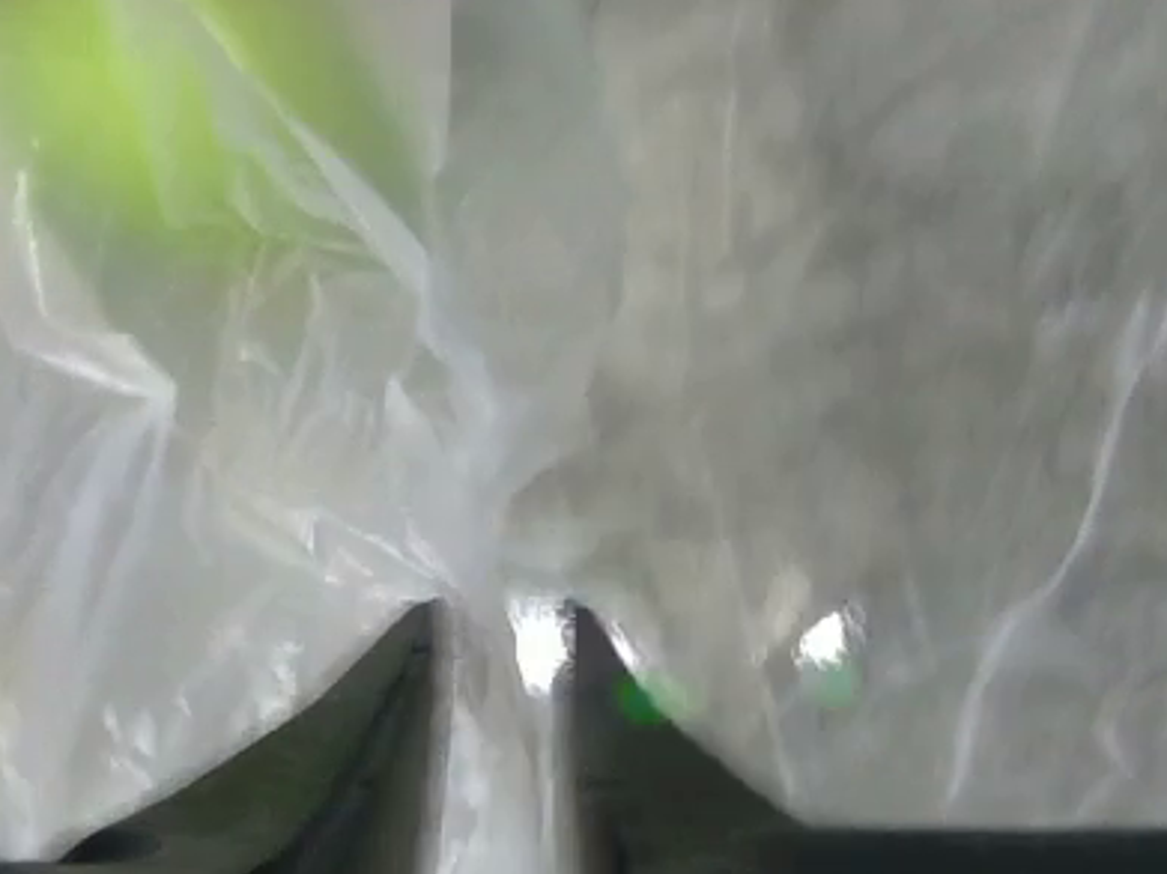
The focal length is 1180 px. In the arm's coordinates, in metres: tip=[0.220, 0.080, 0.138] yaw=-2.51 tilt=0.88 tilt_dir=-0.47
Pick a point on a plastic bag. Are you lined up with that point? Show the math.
Plastic bag: at (16, 445)
Spot straight below the gripper: (790, 513)
Gap right in the image ≈ -0.236 m
Gap up in the image ≈ 0.006 m
Image right, in the arm's axes = (cos(yaw), sin(yaw)) = (cos(-2.51), sin(-2.51)) = (-0.807, -0.590)
Image up, in the arm's axes = (-sin(yaw), cos(yaw)) = (0.590, -0.807)
Move = gap right · image right + gap up · image up = -0.236 · (-0.807, -0.590) + 0.006 · (0.590, -0.807) = (0.194, 0.134) m
Target = tip + move = (0.220, 0.080) + (0.194, 0.134) = (0.414, 0.214) m
Distance to move = √(0.194² + 0.134²) = 0.236 m
Lined up (within 0.02 m)? 0.236 ≥ 0.02, so no
